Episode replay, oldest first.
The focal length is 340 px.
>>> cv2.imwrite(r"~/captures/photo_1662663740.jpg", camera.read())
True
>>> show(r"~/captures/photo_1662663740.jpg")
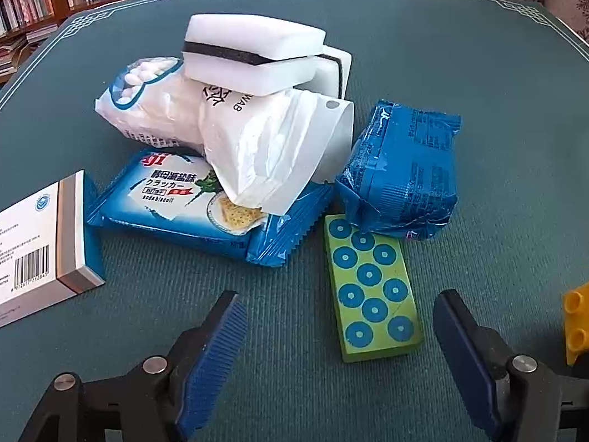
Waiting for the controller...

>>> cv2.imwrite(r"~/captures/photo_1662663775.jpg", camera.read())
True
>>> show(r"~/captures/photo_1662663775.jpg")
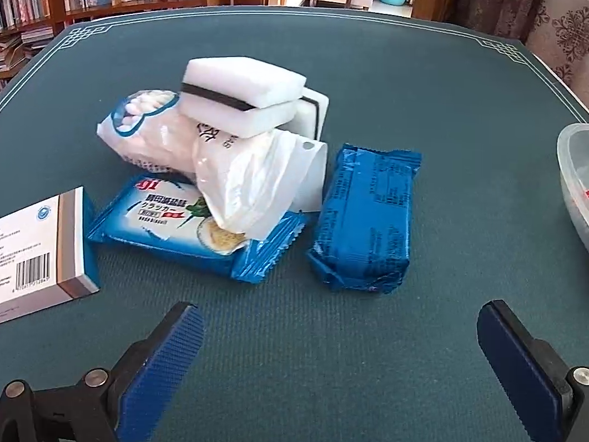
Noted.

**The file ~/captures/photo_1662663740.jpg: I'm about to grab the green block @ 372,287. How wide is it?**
30 mm

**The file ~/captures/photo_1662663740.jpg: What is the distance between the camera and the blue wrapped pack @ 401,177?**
136 mm

